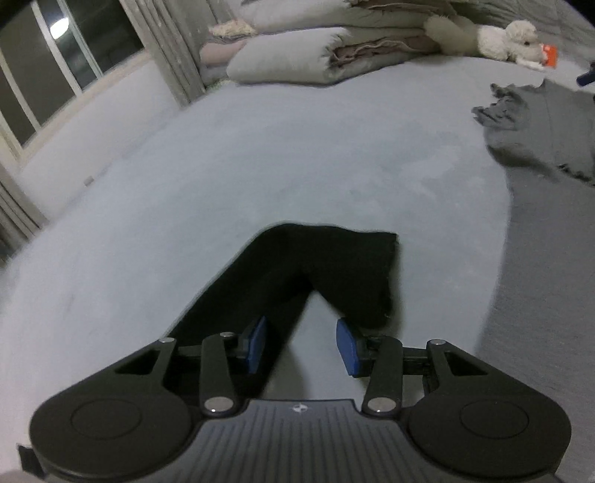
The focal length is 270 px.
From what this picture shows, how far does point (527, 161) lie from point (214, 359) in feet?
0.927

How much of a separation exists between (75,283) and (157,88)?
211.6 cm

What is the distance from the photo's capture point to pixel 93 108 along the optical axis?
1451 millimetres

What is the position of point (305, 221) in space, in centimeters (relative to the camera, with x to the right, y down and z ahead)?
(0.4, -3.0, 23.0)

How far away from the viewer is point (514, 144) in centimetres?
19.2

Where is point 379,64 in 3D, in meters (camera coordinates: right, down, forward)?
(0.181, -0.437, 0.498)

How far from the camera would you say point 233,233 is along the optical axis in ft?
0.833

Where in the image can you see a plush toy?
(509, 41)

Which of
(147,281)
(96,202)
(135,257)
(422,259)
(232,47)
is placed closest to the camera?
(422,259)

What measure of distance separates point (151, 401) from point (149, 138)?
1.034 meters

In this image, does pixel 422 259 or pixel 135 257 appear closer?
pixel 422 259

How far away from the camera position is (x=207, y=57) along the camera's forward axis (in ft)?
4.996

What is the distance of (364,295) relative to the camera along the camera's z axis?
14.3 cm

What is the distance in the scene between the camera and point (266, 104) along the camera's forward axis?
1.733ft

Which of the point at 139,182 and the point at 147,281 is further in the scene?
the point at 139,182

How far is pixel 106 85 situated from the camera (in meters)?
1.431

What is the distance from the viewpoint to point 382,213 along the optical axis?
20.7 centimetres

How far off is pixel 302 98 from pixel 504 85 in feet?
1.283

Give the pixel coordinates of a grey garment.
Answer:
[539,126]
